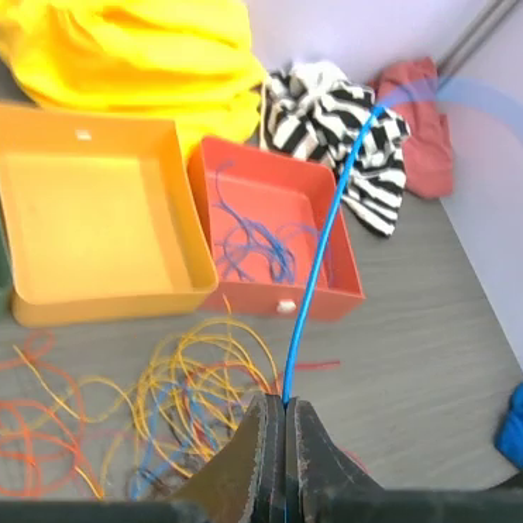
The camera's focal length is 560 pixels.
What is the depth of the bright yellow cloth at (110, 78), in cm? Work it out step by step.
True size ≈ 27.7 cm
Edges: (16, 78), (261, 78)
Apparent size = 261 - 16 = 245 px
Depth = focal length * true size / apparent size = 560 * 27.7 / 245 = 63.3 cm
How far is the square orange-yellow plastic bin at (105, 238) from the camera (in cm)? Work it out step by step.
True size ≈ 20.6 cm
Edges: (86, 114), (118, 318)
Apparent size = sqrt((118 - 86)^2 + (318 - 114)^2) = 206 px
Depth = focal length * true size / apparent size = 560 * 20.6 / 206 = 56.0 cm
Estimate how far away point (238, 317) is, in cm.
61.8
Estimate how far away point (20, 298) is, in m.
0.448
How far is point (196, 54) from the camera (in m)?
0.603
